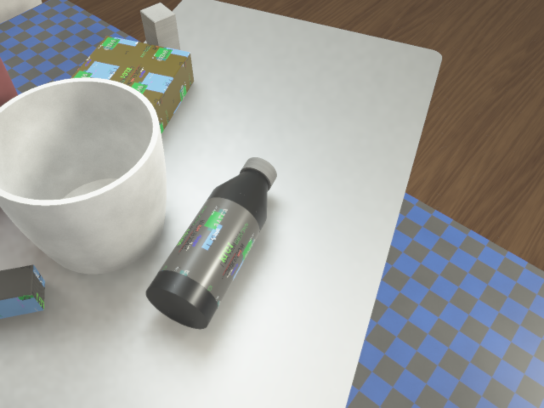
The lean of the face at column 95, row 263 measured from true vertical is 10 degrees.
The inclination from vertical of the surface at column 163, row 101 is 1 degree.
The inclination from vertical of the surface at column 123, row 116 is 3 degrees.
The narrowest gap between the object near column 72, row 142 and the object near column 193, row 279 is 2.4 centimetres.
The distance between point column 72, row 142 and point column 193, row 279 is 17.3 centimetres.
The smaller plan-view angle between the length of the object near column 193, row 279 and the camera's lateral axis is 66 degrees.
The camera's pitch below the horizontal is 52 degrees.
